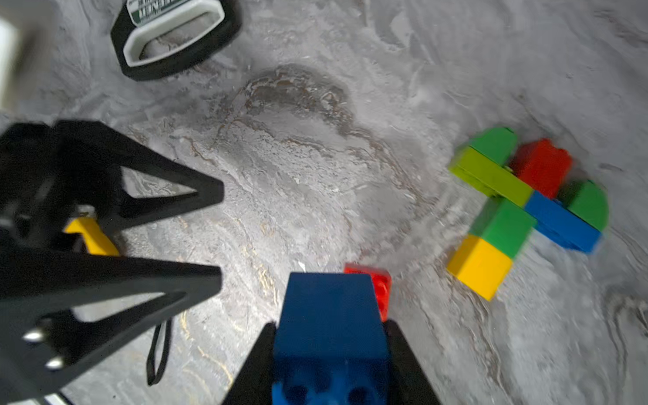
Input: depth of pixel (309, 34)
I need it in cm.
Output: 28.9 cm
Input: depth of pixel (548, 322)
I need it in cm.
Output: 27.9 cm
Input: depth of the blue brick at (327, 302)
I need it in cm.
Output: 10.3 cm
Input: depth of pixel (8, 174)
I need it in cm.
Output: 12.8 cm
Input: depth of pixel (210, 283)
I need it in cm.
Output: 14.3 cm
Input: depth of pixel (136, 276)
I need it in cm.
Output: 12.3 cm
